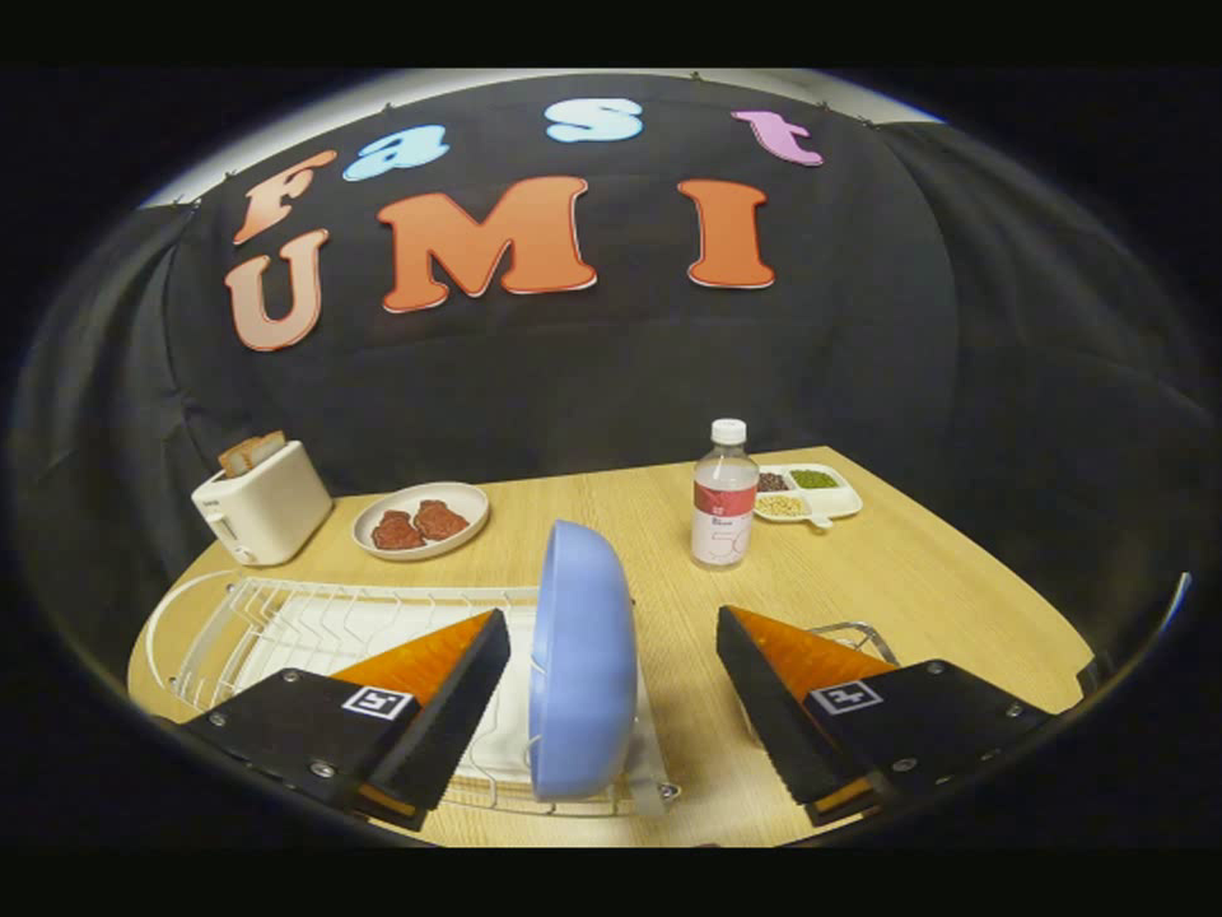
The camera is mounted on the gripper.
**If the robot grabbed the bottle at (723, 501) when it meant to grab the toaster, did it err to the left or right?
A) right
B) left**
A

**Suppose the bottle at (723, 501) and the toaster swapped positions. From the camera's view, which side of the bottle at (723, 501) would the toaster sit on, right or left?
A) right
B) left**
A

